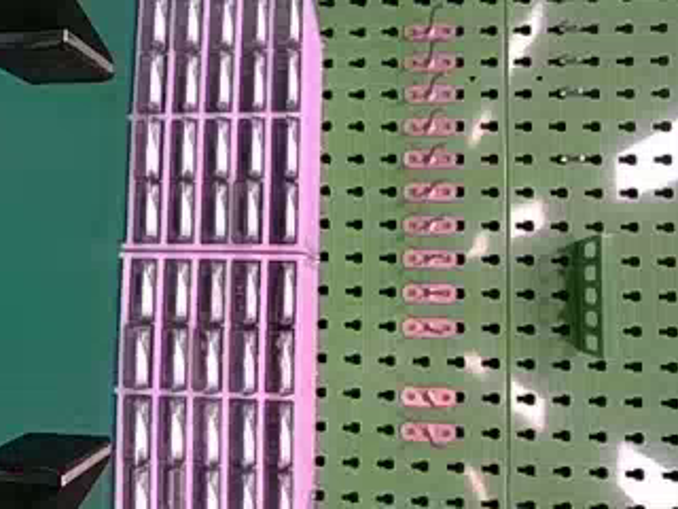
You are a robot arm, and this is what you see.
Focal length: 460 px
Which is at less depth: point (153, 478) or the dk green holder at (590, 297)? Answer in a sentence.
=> Out of point (153, 478) and the dk green holder at (590, 297), closest to the camera is point (153, 478).
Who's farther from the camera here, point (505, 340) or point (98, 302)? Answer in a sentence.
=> Depth comparison of point (505, 340) and point (98, 302): the farther is point (505, 340).
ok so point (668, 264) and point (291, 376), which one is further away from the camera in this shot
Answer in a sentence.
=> Comparing point (291, 376) and point (668, 264), the more distant object is point (668, 264).
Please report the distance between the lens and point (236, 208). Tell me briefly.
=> The range from the camera to point (236, 208) is 539 mm.
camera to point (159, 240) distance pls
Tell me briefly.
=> From the lens, point (159, 240) is about 542 mm away.
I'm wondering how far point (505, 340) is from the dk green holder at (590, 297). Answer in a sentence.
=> The dk green holder at (590, 297) and point (505, 340) are 128 mm apart.
